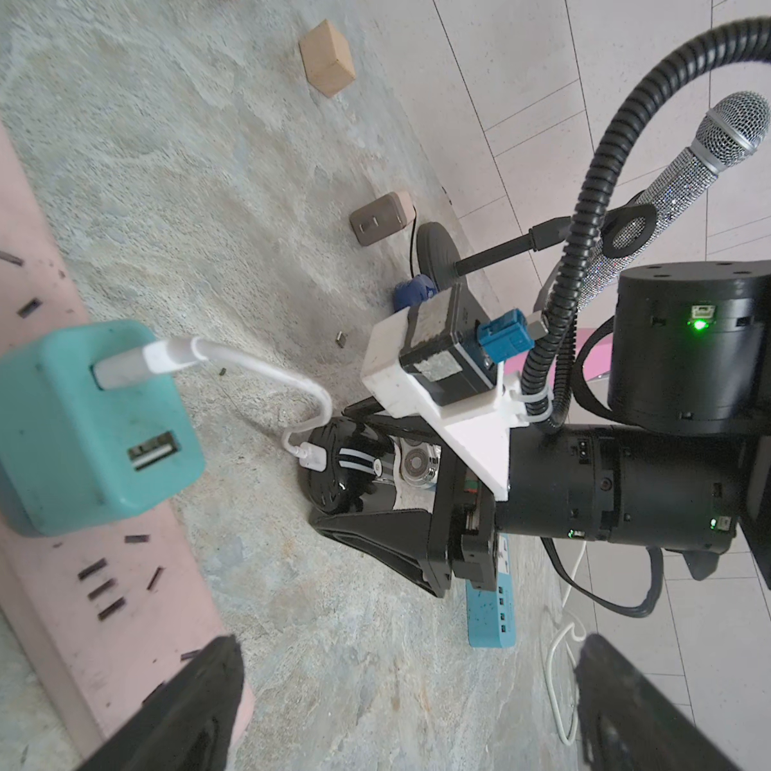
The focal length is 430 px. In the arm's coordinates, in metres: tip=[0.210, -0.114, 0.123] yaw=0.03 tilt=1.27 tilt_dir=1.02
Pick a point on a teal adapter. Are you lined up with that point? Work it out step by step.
Teal adapter: at (83, 453)
Where the gripper would land if lowered vertically: (130, 644)
Offset right in the image ~ -0.053 m
Offset up in the image ~ 0.035 m
Image right, in the arm's axes = (cos(yaw), sin(yaw)) = (cos(0.03), sin(0.03)) = (1.000, 0.030)
Image up, in the arm's axes = (-sin(yaw), cos(yaw)) = (-0.030, 1.000)
Move = offset right * image right + offset up * image up = -0.053 * (1.000, 0.030) + 0.035 * (-0.030, 1.000) = (-0.054, 0.033) m
Goal = tip + move = (0.210, -0.114) + (-0.054, 0.033) = (0.156, -0.081) m
Length of the move = sqrt((-0.054)**2 + 0.033**2) = 0.063 m
Lined up (within 0.02 m)? 0.063 >= 0.02, so no
